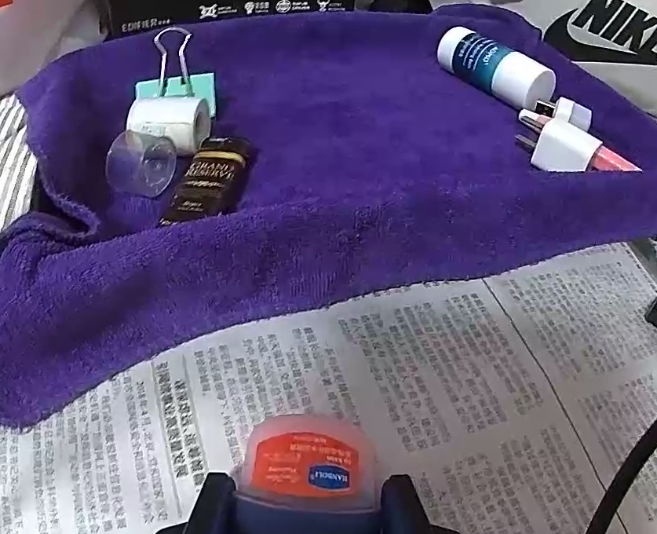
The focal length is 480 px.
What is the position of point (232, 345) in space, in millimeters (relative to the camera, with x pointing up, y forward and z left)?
(-25, 150, 31)

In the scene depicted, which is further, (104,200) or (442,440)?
(104,200)

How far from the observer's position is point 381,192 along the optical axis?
15.1 cm

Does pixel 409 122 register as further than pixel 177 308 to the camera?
Yes

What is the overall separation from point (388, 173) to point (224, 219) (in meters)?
0.10

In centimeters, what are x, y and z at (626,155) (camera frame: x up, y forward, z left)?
(8.1, 26.4, -19.0)

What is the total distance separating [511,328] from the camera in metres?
0.16

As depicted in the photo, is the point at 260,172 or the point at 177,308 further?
the point at 260,172

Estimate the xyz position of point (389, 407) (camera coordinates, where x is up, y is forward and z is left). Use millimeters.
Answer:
(-41, 139, -19)

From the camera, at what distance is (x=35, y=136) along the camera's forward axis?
174 mm

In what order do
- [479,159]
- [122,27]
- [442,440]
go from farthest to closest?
[122,27]
[479,159]
[442,440]

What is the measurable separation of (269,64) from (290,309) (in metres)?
0.20

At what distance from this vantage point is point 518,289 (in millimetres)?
178

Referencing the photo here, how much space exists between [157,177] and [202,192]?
0.03 meters

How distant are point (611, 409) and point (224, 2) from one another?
0.39 metres

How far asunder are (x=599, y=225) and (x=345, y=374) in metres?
0.14

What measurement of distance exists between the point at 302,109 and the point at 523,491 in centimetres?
21.3

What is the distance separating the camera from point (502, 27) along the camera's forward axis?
33.2cm

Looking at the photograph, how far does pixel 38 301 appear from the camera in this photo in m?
0.12

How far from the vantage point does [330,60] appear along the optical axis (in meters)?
0.30

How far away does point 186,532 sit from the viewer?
8.2 centimetres

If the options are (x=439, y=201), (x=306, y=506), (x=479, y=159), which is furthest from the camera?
(x=479, y=159)

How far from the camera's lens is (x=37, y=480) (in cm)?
11.0
